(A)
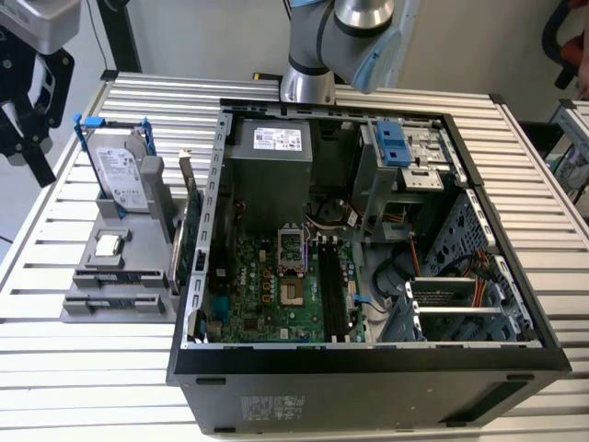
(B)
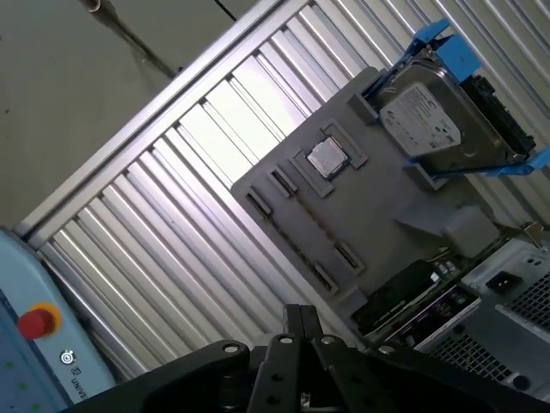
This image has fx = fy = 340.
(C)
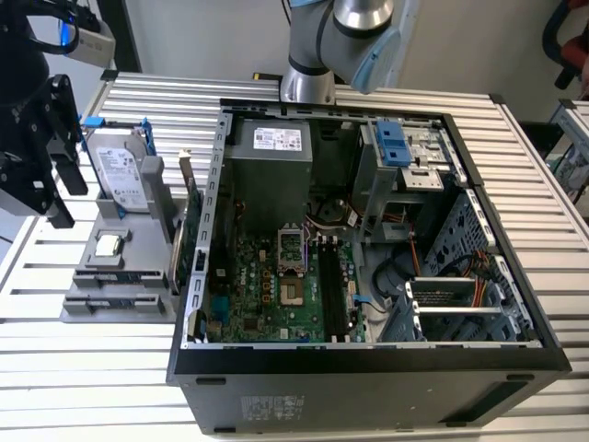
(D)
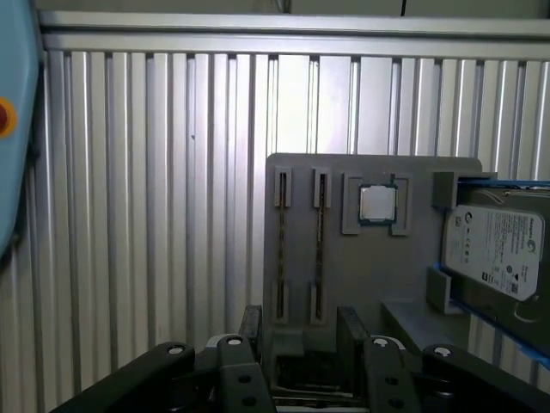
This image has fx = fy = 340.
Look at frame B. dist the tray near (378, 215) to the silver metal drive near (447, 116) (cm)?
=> 14.6 cm.
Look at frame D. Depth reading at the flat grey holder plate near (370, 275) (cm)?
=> 33.1 cm.
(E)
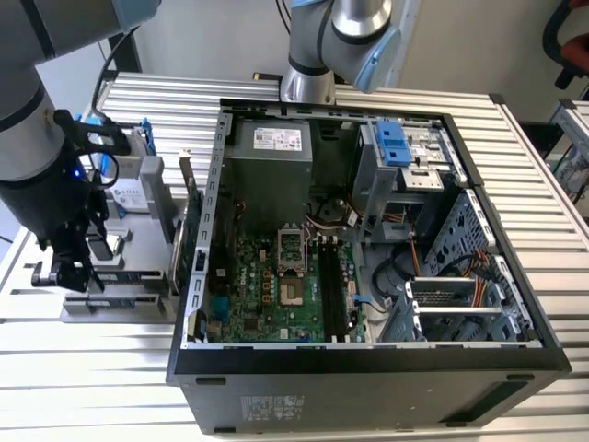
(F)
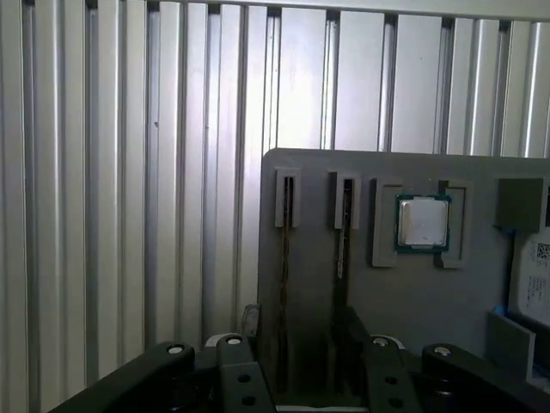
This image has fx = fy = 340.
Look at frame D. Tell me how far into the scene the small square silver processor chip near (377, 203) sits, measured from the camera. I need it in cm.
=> 31.3 cm.
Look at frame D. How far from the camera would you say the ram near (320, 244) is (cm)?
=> 32.6 cm.
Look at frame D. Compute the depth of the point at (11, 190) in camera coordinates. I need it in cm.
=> 30.8 cm.
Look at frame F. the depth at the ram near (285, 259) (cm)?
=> 22.7 cm.
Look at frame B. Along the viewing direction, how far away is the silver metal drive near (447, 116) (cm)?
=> 24.6 cm.
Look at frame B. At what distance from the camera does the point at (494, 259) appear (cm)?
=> 37.3 cm.
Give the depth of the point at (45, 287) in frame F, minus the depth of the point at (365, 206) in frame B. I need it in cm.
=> -13.8 cm.
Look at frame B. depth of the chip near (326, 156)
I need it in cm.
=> 35.6 cm.
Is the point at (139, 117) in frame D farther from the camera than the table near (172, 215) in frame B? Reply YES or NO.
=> NO.
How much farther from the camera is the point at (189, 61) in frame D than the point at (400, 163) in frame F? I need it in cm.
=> 10.2 cm.
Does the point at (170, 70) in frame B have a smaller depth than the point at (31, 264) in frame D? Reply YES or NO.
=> NO.
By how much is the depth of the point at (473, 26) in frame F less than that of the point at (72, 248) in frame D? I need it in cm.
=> 11.6 cm.
